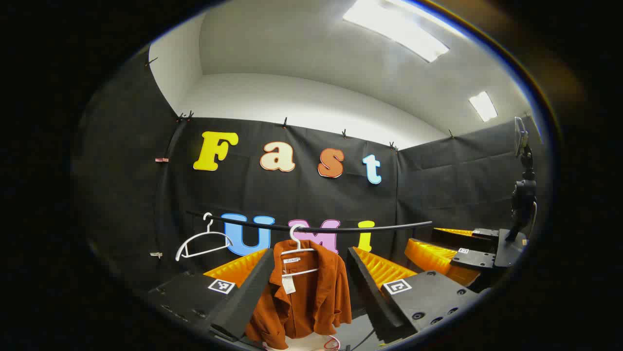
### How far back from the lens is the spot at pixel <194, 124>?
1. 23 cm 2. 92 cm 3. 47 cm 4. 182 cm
2

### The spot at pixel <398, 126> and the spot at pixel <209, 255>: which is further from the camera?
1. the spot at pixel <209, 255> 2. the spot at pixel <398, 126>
2

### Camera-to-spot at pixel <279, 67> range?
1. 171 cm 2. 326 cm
1

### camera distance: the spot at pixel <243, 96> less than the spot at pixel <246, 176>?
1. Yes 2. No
2

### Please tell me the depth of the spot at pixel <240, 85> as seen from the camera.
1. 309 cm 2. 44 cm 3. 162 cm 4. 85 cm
3

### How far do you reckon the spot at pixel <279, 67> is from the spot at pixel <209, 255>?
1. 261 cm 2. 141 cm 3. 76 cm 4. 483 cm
1

